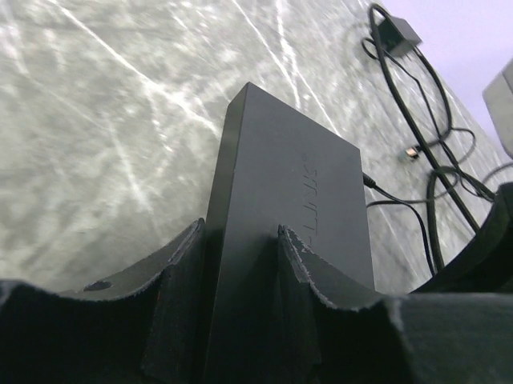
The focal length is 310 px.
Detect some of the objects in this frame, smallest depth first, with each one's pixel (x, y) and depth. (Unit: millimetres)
- black cable: [437, 257], 276 mm
- black cable: [413, 152], 333 mm
- black power adapter: [397, 37], 403 mm
- black cable: [480, 193], 413 mm
- black cable: [443, 136], 417 mm

